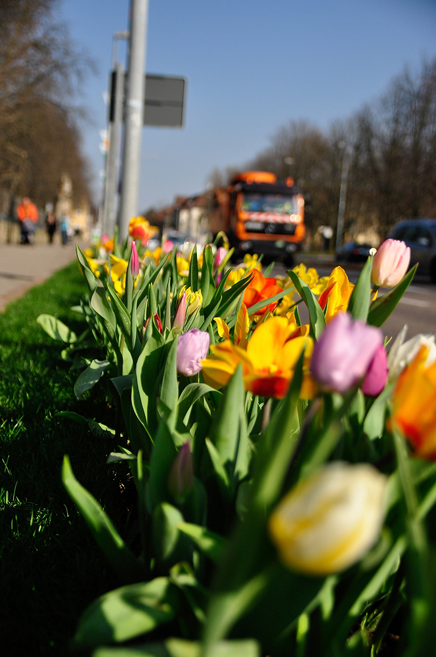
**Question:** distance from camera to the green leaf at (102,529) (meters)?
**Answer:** 0.699 m.

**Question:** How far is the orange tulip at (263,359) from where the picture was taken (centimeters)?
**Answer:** 70.3 cm.

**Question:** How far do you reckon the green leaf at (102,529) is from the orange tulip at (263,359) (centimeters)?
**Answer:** 18.2 cm.

